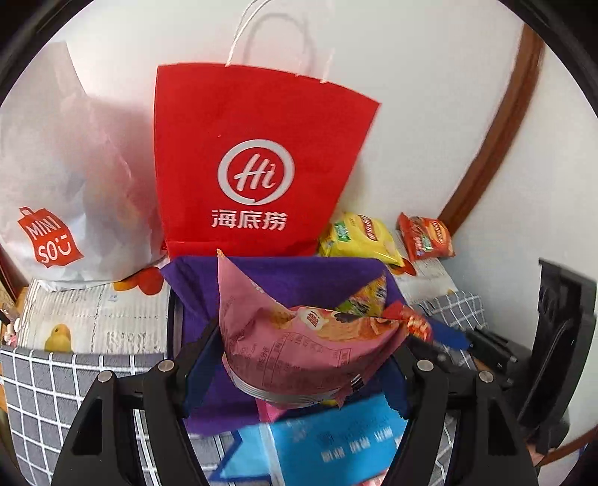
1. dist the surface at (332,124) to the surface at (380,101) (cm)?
Around 18.6 cm.
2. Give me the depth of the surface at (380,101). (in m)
Roughly 0.300 m.
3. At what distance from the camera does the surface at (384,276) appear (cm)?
30.7 cm or so.
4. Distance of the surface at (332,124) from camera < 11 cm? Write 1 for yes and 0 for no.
0
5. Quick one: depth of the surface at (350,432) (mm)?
The depth is 163 mm.
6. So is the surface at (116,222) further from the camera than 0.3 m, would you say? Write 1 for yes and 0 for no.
0
